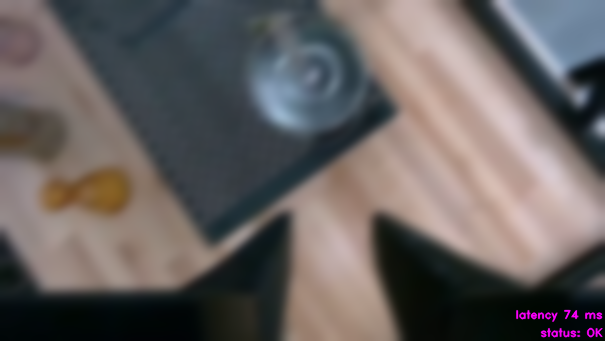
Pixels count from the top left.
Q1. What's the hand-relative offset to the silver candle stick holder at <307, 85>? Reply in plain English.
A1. 1.1 centimetres left, 3.8 centimetres up and 10.5 centimetres forward from the fingertips.

